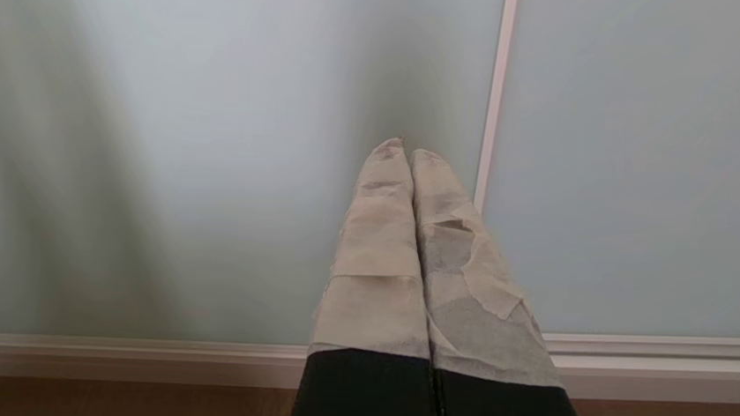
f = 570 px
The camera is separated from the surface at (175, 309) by 864 mm.
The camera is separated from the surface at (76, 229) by 767 mm.
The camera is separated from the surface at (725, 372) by 903 mm.
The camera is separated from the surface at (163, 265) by 808 mm.
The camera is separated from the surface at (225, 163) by 698 mm.
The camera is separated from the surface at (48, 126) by 666 mm.
